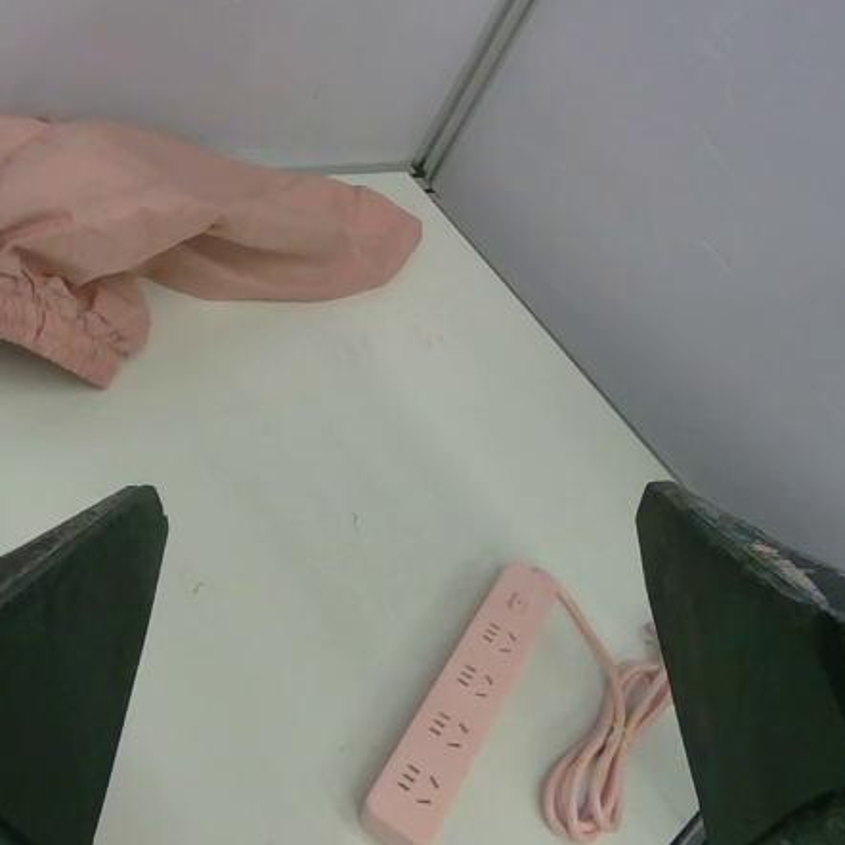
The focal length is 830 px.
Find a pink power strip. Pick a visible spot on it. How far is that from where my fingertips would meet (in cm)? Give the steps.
Where the fingertips would meet: pixel (399, 497), depth ≈ 14.9 cm
Pink power strip: pixel (406, 805), depth ≈ 47.2 cm
Ahead = object depth - fingertip depth = 47.2 - 14.9 = 32.3 cm
Right of the fingertips ≈ -0.1 cm
Down from the fingertips ≈ 21.8 cm
Distance = √(ahead² + right² + down²) = √(32.3² + (-0.1)² + 21.8²) = 39.0 cm
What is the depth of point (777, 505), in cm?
86.3
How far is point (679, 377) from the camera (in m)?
0.91
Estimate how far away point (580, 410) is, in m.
0.85
